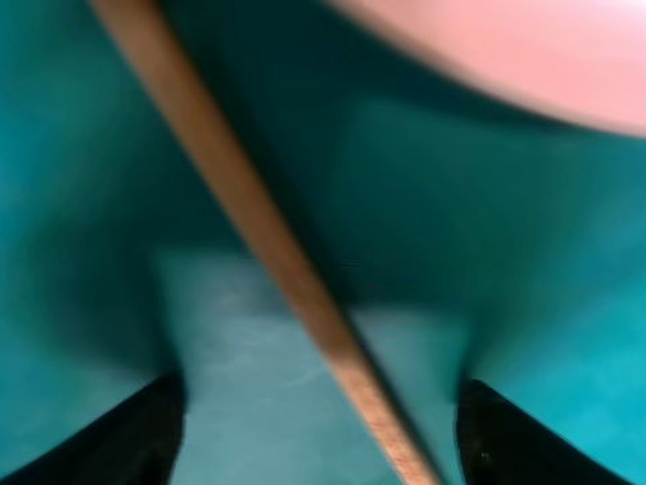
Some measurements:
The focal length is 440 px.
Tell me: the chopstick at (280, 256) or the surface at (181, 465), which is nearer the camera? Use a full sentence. Of the two, the chopstick at (280, 256) and the surface at (181, 465), the one nearest the camera is the chopstick at (280, 256).
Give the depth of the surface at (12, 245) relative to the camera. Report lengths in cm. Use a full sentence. Relative to the camera, the surface at (12, 245) sits at a depth of 8.2 centimetres.
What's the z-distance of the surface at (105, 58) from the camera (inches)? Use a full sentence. The distance from the camera to the surface at (105, 58) is 2.7 inches.
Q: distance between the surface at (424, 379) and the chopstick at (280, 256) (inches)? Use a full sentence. The Euclidean distance from the surface at (424, 379) to the chopstick at (280, 256) measures 1.8 inches.
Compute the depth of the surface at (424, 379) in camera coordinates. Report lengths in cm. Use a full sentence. The depth of the surface at (424, 379) is 10.0 centimetres.
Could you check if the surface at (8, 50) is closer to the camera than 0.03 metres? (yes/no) no
